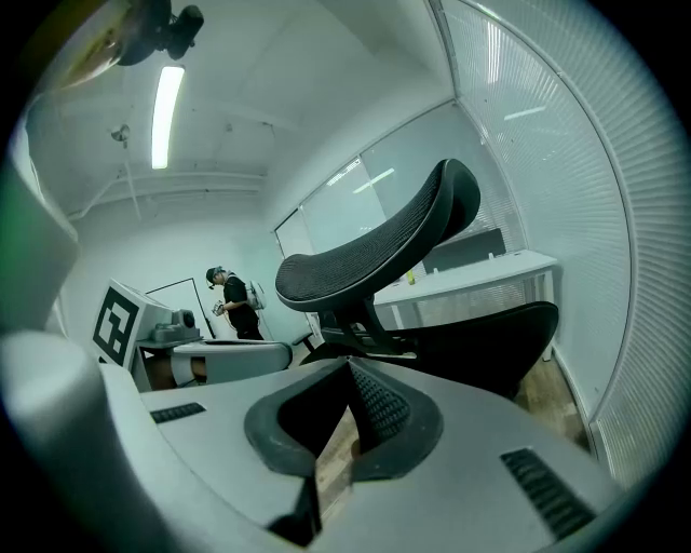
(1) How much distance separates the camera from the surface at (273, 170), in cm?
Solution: Approx. 276.3 cm.
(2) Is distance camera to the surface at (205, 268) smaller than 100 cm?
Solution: No.
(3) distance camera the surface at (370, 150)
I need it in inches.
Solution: Approx. 67.0 in.
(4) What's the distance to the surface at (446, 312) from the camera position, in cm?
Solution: Approx. 178.4 cm.
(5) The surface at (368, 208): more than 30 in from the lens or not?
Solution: Yes.
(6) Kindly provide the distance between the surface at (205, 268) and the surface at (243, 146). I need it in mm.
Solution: Approx. 2250 mm.
